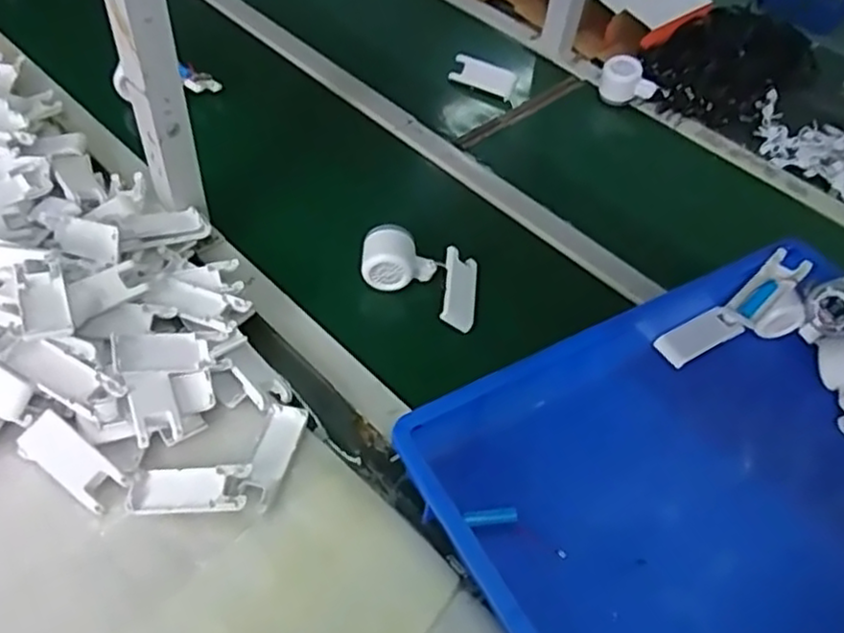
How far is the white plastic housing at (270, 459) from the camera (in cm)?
62.6
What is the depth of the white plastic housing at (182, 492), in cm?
59.8
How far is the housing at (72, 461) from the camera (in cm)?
60.3
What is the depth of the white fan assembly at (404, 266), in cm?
77.1
